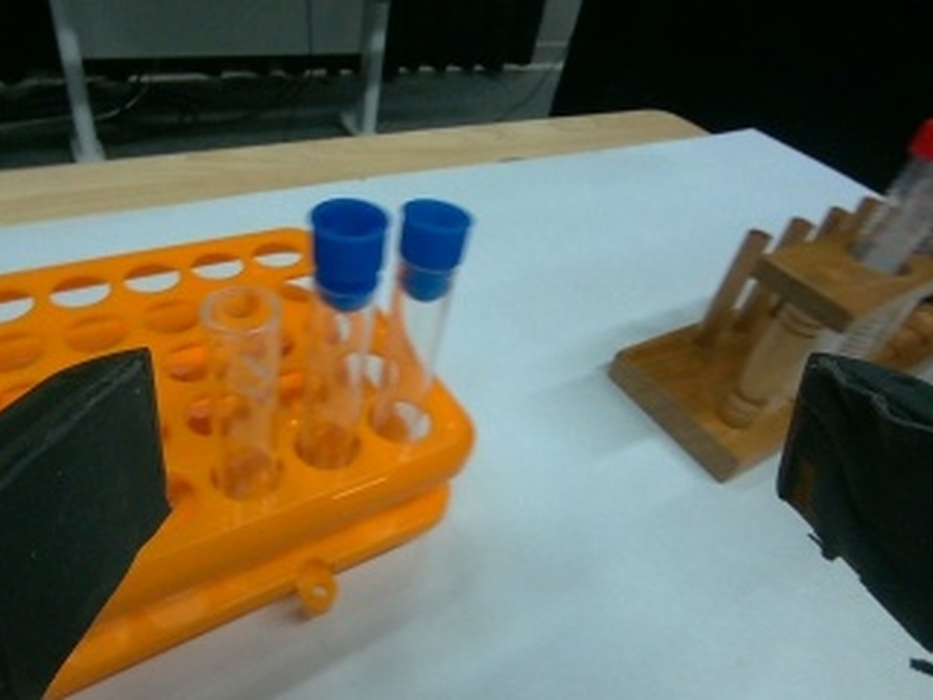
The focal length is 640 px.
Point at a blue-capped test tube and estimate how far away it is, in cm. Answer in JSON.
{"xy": [435, 220], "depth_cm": 14.3}
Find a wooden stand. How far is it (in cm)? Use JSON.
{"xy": [709, 374], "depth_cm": 27.4}
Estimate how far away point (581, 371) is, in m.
0.286
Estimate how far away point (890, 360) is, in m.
0.304
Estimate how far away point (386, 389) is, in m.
0.171
